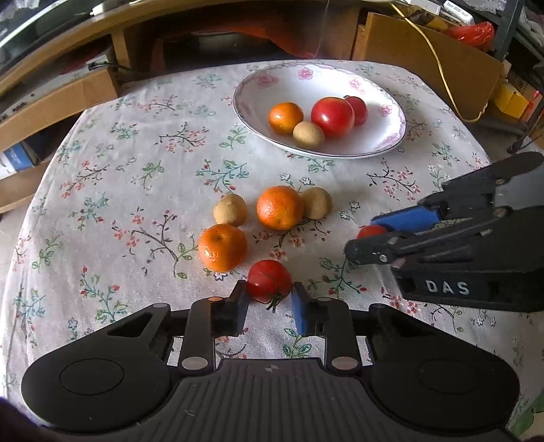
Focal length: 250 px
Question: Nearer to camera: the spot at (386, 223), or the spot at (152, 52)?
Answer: the spot at (386, 223)

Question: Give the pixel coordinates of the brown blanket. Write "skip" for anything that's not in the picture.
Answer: skip

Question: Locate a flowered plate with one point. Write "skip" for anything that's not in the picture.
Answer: (245, 112)

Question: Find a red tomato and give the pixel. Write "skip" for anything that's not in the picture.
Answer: (269, 279)

